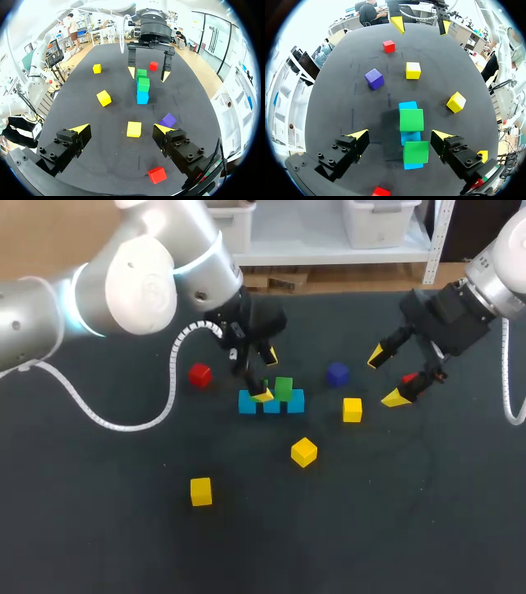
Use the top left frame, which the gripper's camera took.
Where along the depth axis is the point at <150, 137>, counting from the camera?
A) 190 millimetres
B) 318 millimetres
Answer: A)
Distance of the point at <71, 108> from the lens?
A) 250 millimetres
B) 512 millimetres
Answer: A)
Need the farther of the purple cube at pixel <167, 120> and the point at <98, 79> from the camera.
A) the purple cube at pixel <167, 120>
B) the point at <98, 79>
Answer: B)
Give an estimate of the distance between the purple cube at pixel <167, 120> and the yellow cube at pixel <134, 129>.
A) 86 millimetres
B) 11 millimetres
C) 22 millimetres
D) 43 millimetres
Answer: A)
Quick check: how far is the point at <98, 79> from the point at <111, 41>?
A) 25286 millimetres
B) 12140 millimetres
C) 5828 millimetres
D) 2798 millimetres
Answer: D)
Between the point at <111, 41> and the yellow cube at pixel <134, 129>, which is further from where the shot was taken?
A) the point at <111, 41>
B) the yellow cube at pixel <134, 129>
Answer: A)
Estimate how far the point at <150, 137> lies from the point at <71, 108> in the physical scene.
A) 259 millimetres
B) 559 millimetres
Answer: A)
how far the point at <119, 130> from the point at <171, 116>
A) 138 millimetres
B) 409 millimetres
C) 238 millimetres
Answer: A)
